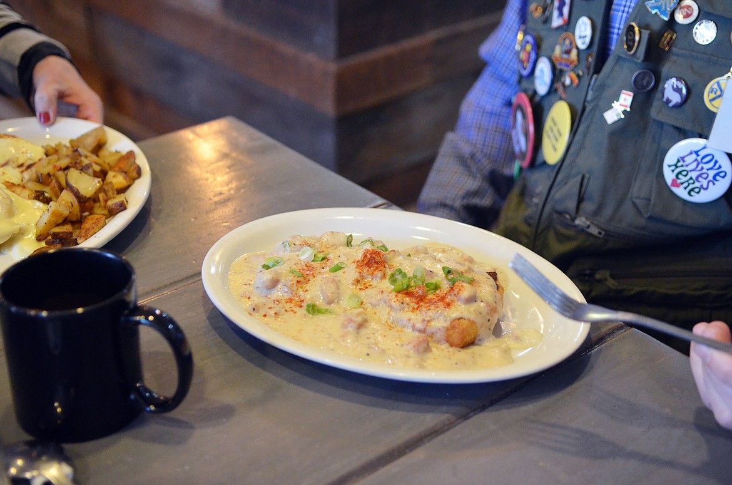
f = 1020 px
Prompt: distance the white oval plate located at (400, 239) and the mug handle located at (177, 352)
Give it in cm. Roughly is fine. Say it as you would aloud.
Response: Twenty-six centimetres.

Prompt: Is the white oval plate located at (400, 239) nearer to the camera than the yellow button pin located at (556, 132), or the other way round?
Response: The white oval plate.

Prompt: Say the depth of the creamy white gravy. Give it in cm. Roughly is fine. Say it as you would aloud.
Response: Seventy-six centimetres.

Prompt: Find the distance between the round button pin located at (522, 129) and the camera. Give it in cm. Roughly is fine. Say it as you would aloud.
Response: One hundred seven centimetres.

Prompt: How much distance separates the camera from the mug handle located at (177, 352) in cm? Roughly is fine. Say it as you would aloud.
Response: Sixty-six centimetres.

Prompt: What's the as-the-crow-flies distance from the yellow button pin located at (556, 132) to the creamy white gravy located at (371, 305) in cm? Roughly is fine. Say it as you would aloud.
Response: Thirty-six centimetres.

